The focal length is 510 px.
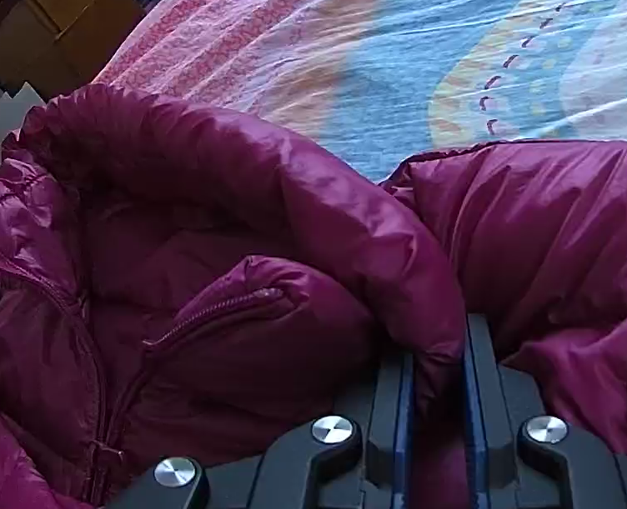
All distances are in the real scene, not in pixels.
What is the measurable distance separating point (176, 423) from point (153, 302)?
37 millimetres

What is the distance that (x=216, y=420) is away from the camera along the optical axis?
130 mm

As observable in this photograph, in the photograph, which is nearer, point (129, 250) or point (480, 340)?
point (480, 340)

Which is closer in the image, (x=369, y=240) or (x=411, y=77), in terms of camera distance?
(x=369, y=240)

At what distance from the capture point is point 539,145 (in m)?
0.108

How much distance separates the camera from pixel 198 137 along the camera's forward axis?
5.13 inches

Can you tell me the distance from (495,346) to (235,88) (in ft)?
0.704

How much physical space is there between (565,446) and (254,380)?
72 mm

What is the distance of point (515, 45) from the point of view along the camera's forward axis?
173 mm

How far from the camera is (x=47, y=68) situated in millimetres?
1329

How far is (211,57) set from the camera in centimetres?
30.8

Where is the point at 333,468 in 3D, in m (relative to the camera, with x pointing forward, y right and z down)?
(0.075, 0.002, 0.034)

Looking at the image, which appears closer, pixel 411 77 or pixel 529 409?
pixel 529 409

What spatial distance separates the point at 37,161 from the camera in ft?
0.591

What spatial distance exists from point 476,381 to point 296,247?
0.172 feet

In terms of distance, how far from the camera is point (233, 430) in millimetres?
128

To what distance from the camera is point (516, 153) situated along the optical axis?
10.9 centimetres

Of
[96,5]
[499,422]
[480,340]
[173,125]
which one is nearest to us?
[499,422]

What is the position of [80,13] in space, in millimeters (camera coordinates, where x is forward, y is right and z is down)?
(1271, -728, -665)

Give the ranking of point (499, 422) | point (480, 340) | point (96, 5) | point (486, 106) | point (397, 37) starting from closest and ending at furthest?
1. point (499, 422)
2. point (480, 340)
3. point (486, 106)
4. point (397, 37)
5. point (96, 5)

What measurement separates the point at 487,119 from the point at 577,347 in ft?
0.317

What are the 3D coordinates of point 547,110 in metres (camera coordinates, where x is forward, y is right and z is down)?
(0.147, 0.075, -0.047)
